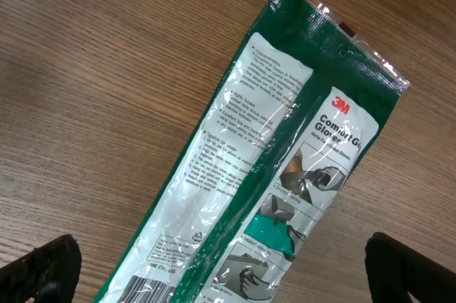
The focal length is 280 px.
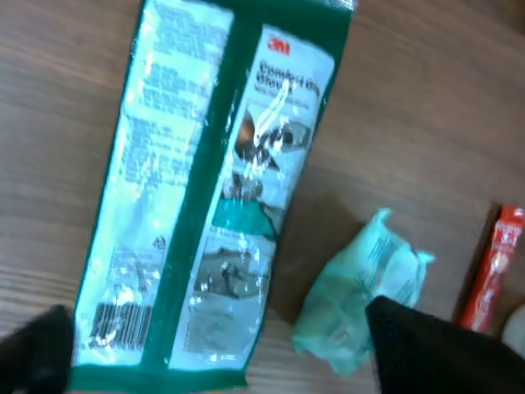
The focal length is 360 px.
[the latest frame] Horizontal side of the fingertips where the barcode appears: left
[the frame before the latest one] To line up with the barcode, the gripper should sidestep left.
